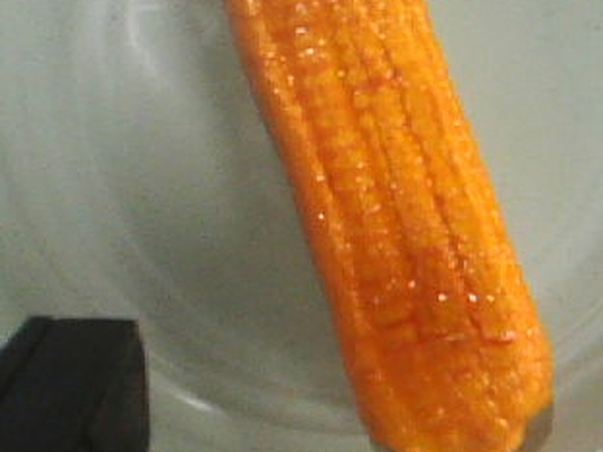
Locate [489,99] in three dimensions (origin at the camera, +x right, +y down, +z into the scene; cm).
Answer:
(4.5, -3.0, 22.3)

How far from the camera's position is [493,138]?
0.728 ft

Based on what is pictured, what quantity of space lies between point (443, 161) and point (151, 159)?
6.9cm

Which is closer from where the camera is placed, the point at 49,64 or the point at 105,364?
the point at 105,364

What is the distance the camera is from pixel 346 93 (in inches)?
7.40

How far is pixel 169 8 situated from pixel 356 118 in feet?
0.197

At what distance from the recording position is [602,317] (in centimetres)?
21.5

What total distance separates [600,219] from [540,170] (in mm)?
18

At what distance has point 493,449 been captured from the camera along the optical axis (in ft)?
0.610

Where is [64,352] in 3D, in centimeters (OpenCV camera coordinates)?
(-2.4, 1.3, 10.3)

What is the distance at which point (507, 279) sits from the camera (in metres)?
0.186

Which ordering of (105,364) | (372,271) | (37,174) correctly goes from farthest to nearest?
(37,174)
(372,271)
(105,364)

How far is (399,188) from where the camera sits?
18.6 centimetres

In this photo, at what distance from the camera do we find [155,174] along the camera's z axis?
21.8 cm

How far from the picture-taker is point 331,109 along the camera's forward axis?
0.613 feet

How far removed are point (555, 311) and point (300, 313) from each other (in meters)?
0.059

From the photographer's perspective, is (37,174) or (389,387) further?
(37,174)

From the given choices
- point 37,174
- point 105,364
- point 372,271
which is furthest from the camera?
point 37,174

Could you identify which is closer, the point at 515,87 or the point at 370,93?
the point at 370,93

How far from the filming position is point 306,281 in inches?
8.61

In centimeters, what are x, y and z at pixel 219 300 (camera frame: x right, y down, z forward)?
(-1.8, 1.6, 21.7)

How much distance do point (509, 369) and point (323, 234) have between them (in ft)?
0.147

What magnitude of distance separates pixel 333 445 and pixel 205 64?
0.295 ft
